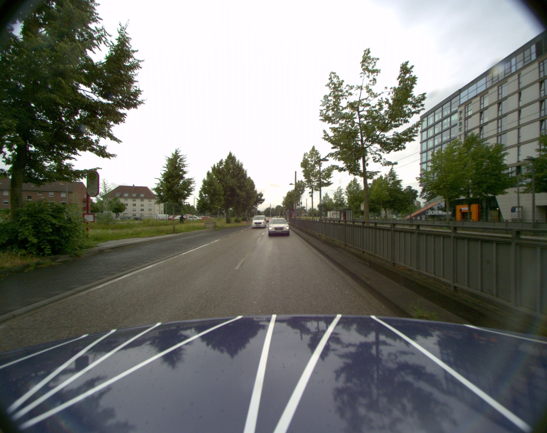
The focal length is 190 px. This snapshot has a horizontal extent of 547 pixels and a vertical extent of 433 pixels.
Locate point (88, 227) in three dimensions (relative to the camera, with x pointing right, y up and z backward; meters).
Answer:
(-7.00, -0.32, -7.22)

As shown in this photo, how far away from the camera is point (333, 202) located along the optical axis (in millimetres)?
45499

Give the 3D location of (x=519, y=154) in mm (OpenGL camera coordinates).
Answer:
(39527, 10333, -31063)

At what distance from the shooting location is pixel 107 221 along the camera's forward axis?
74.2 feet

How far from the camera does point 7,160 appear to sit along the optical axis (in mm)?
7078

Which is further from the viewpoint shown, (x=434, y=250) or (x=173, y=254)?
(x=173, y=254)

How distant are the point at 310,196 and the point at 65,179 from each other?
14.5 m

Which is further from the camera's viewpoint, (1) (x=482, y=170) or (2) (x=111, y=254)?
(1) (x=482, y=170)

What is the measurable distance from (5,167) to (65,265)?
4003 millimetres

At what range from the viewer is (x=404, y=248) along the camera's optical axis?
371cm

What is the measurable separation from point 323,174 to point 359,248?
12422 mm

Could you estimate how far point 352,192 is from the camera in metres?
35.3

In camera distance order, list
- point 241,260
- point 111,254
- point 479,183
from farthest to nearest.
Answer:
point 479,183 → point 111,254 → point 241,260

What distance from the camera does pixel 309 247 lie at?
1001 centimetres

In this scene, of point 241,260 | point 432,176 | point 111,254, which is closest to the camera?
point 241,260

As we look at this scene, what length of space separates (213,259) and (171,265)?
4.92 ft

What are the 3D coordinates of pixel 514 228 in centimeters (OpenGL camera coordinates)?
(1507, -64, -1204)

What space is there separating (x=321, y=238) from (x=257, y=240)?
16.7 feet

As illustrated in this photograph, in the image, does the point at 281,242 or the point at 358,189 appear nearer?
the point at 281,242

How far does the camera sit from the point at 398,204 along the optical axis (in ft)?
141

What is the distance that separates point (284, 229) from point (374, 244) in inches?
460

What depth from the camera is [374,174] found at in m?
7.24

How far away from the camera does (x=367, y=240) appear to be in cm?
521
